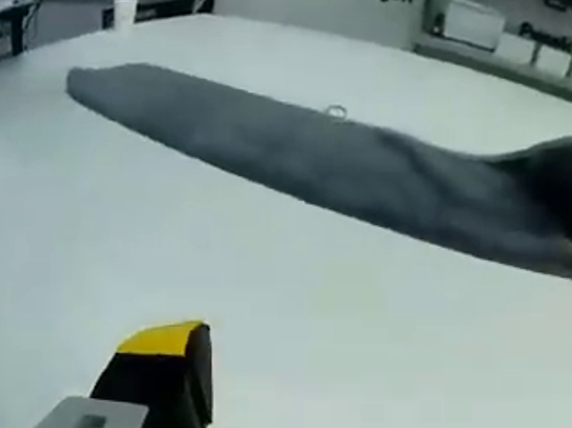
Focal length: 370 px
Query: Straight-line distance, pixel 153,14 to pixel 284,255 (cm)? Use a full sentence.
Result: In the real scene, pixel 153,14 and pixel 284,255 are separated by 290.5 centimeters, point to point.
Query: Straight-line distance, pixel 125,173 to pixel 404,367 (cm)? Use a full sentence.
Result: In the real scene, pixel 125,173 and pixel 404,367 are separated by 27.0 centimeters, point to point.
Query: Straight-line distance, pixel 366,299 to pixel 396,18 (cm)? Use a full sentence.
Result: In the real scene, pixel 366,299 and pixel 396,18 are separated by 269.8 centimeters, point to point.
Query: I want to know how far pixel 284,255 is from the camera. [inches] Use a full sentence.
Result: From the viewpoint of this photo, pixel 284,255 is 9.9 inches away.
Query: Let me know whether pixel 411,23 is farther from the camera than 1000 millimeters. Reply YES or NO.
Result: YES
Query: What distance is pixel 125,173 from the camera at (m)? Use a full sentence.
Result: The depth of pixel 125,173 is 0.312 meters.
